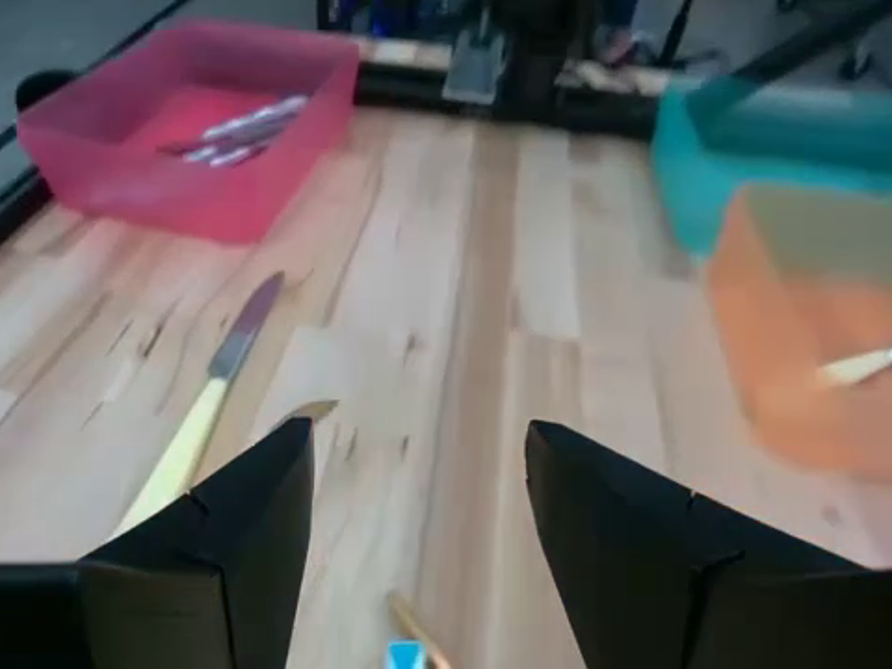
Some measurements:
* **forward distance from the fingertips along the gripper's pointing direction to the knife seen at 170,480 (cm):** 16
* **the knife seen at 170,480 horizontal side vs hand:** left
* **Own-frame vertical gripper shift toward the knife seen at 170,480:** down
